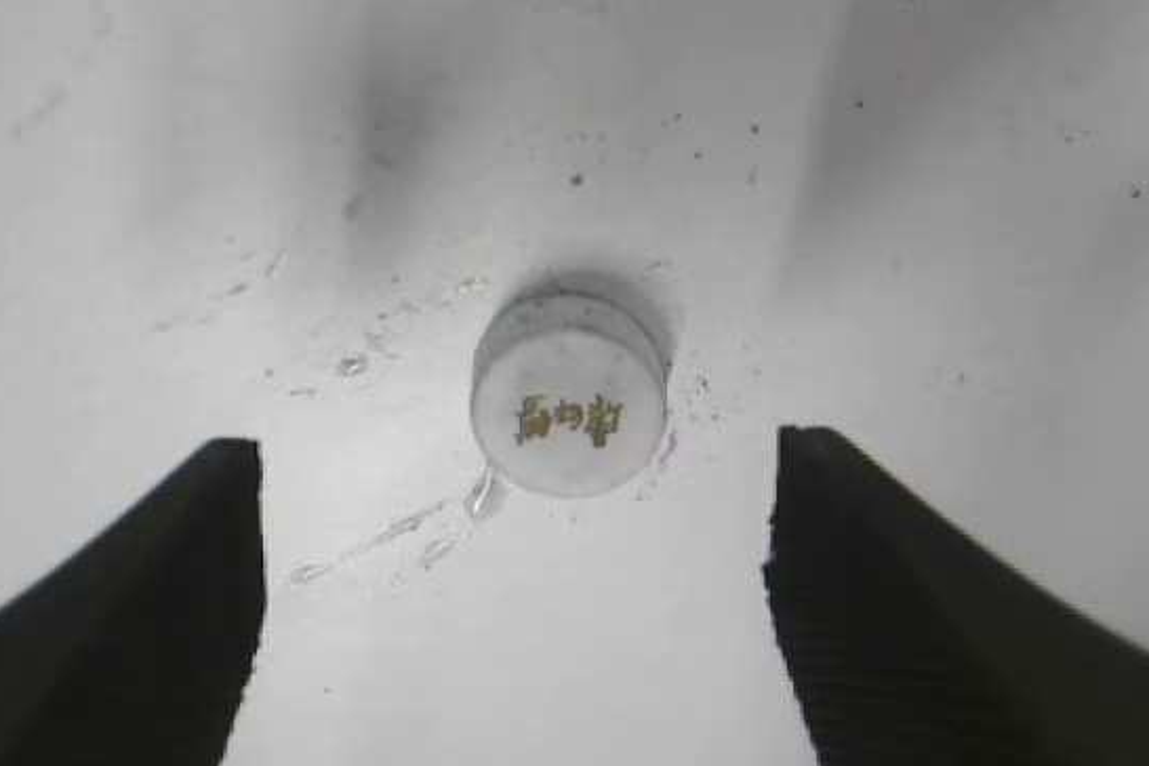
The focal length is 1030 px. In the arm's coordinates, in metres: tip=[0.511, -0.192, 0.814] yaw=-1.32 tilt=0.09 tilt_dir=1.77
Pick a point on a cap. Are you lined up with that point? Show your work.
Cap: pixel (569, 392)
Spot straight below the gripper: (535, 393)
Offset right in the image ≈ 0.005 m
Offset up in the image ≈ 0.001 m
Image right, in the arm's axes = (cos(yaw), sin(yaw)) = (cos(-1.32), sin(-1.32)) = (0.248, -0.969)
Image up, in the arm's axes = (-sin(yaw), cos(yaw)) = (0.969, 0.248)
Move = offset right × image right + offset up × image up = 0.005 × (0.248, -0.969) + 0.001 × (0.969, 0.248) = (0.002, -0.005) m
New position = tip + move = (0.511, -0.192) + (0.002, -0.005) = (0.513, -0.197) m
Distance to move = √(0.002² + (-0.005)²) = 0.005 m
Lined up (within 0.02 m)? 0.005 < 0.02, so yes
